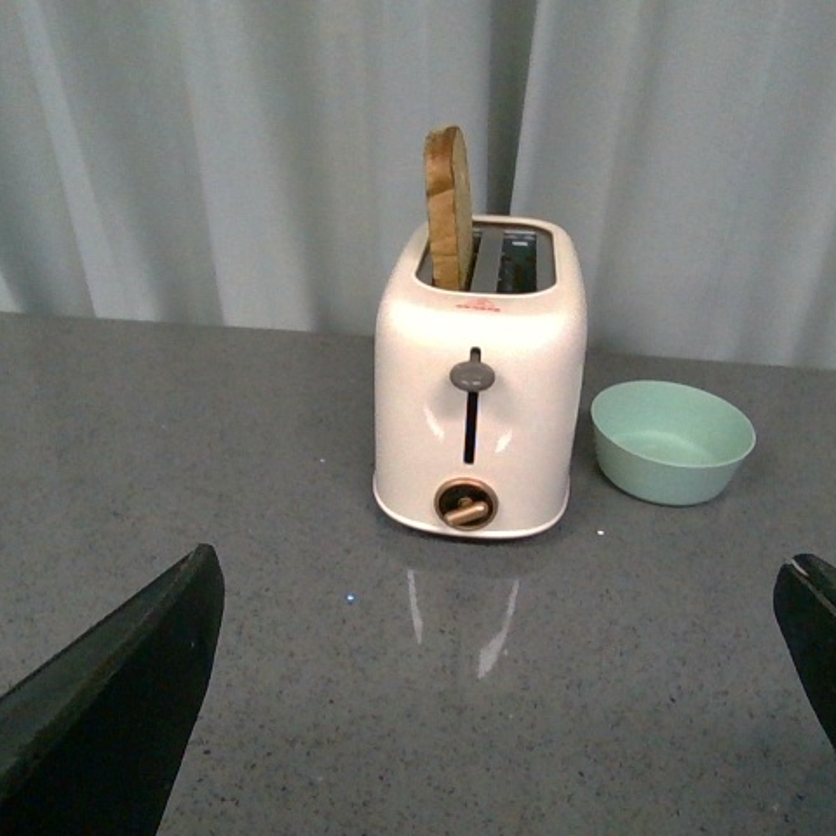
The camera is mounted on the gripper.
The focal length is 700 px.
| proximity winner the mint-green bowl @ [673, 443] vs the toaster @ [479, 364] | toaster |
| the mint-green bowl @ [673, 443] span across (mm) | 113 |
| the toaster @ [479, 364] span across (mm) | 120 |
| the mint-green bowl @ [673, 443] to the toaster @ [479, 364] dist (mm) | 269 |
